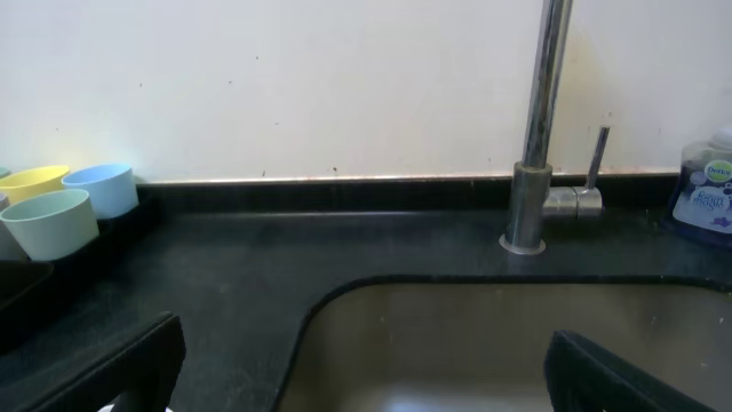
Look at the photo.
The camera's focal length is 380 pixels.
the faucet at (538, 172) horizontal side vs hand: Right.
the faucet at (538, 172) z distance from camera: 14.7 inches.
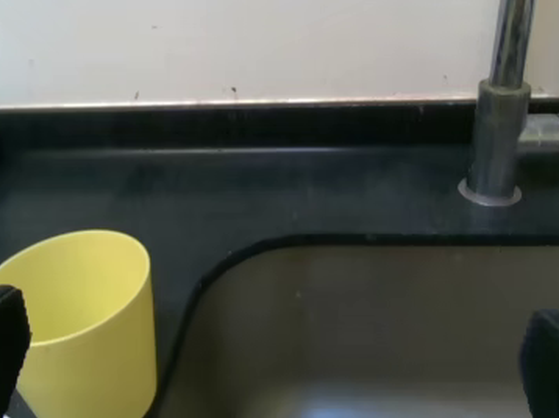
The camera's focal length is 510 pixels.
the faucet horizontal side vs hand: Right.
the yellow cup z distance from camera: 10.4 inches.
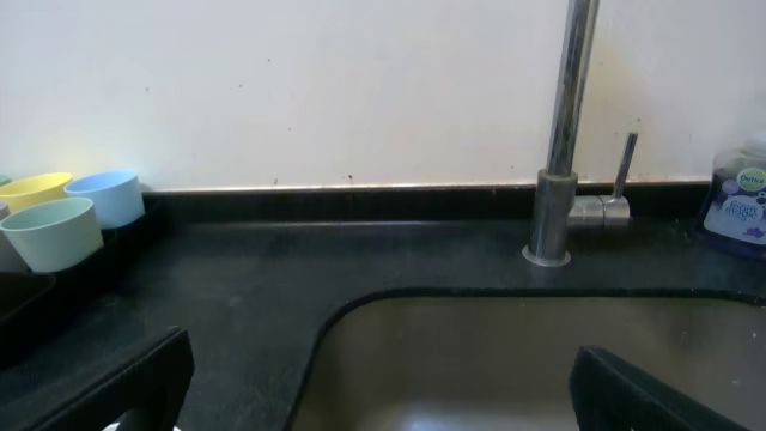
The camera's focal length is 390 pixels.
the faucet horizontal side vs hand: Right.
the faucet z distance from camera: 14.6 inches.
